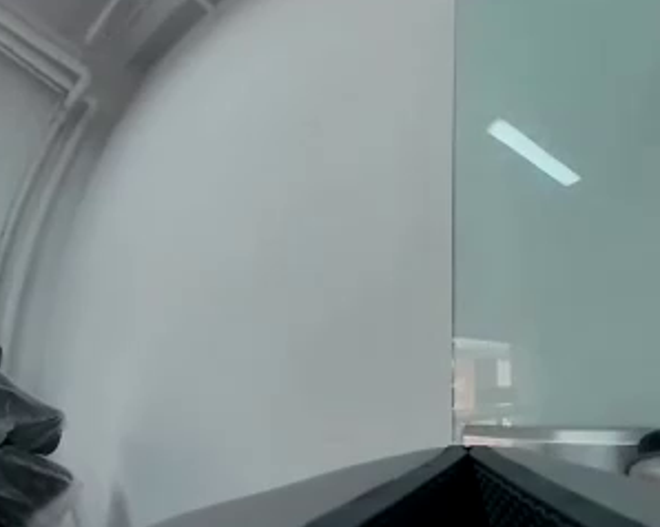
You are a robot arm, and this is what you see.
Question: which of the spot at pixel (189, 56) and the spot at pixel (244, 49) does the camera see from farther away
Answer: The spot at pixel (189, 56) lies farther out.

Question: Which one's further back, the spot at pixel (165, 379) or the spot at pixel (184, 140)?
Answer: It's the spot at pixel (184, 140).

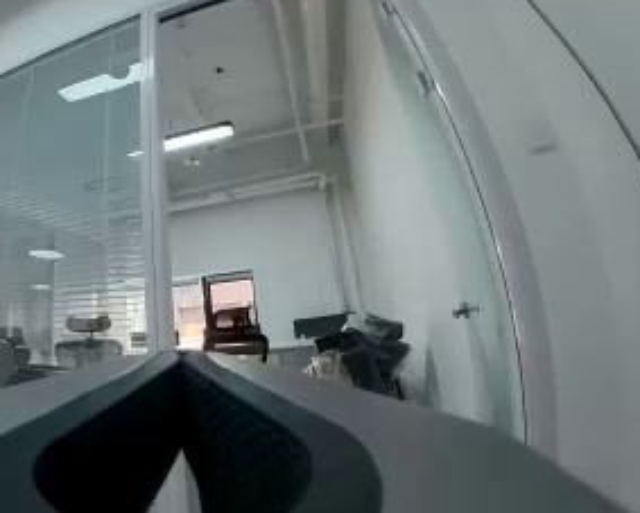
Question: which of the spot at pixel (141, 340) and the spot at pixel (297, 175) does the camera see from farther away
Answer: The spot at pixel (297, 175) lies farther out.

Question: Which one's further back, the spot at pixel (498, 209) or the spot at pixel (184, 233)?
Answer: It's the spot at pixel (184, 233).

